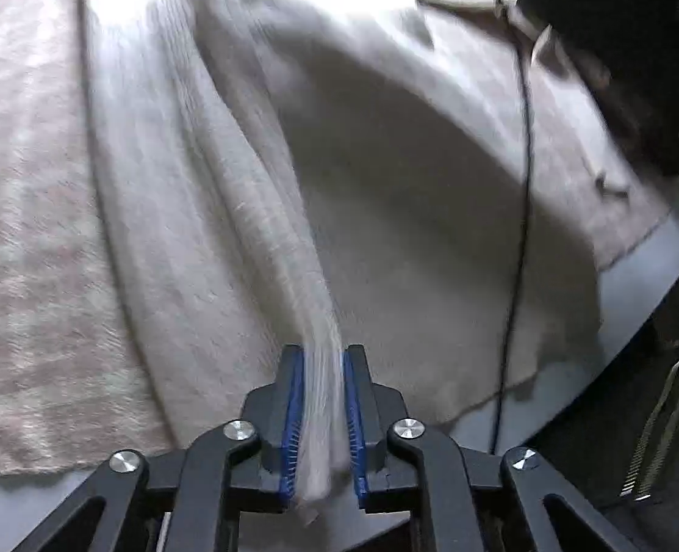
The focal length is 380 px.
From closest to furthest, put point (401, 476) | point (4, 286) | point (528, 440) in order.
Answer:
point (401, 476)
point (4, 286)
point (528, 440)

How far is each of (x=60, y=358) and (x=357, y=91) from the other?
0.718ft

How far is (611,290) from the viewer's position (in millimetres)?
248

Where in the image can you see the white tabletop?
(654, 260)

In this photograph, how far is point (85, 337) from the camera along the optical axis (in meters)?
0.13

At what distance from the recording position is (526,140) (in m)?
0.26

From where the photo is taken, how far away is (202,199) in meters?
0.16

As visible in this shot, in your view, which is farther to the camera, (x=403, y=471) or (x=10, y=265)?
(x=10, y=265)

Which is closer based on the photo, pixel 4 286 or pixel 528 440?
pixel 4 286

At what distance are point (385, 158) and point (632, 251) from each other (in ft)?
0.86

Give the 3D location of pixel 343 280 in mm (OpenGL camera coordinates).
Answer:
(2, -2, -181)

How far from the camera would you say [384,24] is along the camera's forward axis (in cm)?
24.5

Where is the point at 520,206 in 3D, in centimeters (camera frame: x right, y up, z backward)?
(12.4, 4.6, -23.3)

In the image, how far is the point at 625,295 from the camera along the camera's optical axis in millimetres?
252

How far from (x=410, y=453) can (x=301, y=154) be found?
0.16m

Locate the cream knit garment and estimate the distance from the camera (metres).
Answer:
(392, 162), 0.208 metres

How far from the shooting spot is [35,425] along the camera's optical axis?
11.7cm

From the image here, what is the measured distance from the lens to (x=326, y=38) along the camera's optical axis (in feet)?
0.71

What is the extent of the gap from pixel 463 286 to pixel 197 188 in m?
0.15
